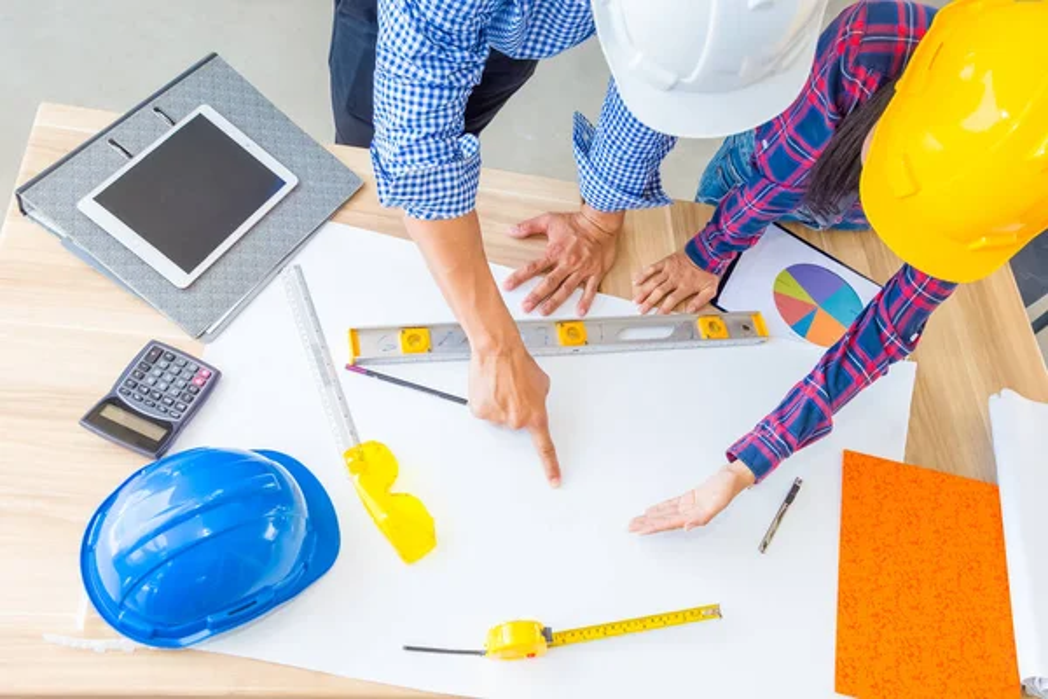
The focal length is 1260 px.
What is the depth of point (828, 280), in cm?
191.1
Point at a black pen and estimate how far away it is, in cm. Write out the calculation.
Location: (406, 383)
Edges: (346, 366), (467, 402)
Apparent size = √((467 - 346)² + (402 - 366)²) = 126 px
Real size ≈ 16.7 cm
Depth = focal length · real size / apparent size = 1260 · 16.7 / 126 = 167.0 cm
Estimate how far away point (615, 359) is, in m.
1.77
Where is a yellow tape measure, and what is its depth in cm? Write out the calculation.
Location: (544, 636)
Edges: (404, 647), (718, 612)
Apparent size = √((718 - 404)² + (647 - 612)²) = 316 px
Real size ≈ 38.4 cm
Depth = focal length · real size / apparent size = 1260 · 38.4 / 316 = 153.1 cm
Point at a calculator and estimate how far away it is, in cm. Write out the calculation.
Location: (152, 399)
Edges: (100, 436), (203, 362)
Apparent size = √((203 - 100)² + (436 - 362)²) = 127 px
Real size ≈ 15.7 cm
Depth = focal length · real size / apparent size = 1260 · 15.7 / 127 = 155.8 cm
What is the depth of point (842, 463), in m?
1.77
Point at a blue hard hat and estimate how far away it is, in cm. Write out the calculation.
Location: (206, 544)
Edges: (84, 586), (330, 502)
Apparent size = √((330 - 84)² + (586 - 502)²) = 260 px
Real size ≈ 29.8 cm
Depth = focal length · real size / apparent size = 1260 · 29.8 / 260 = 144.4 cm
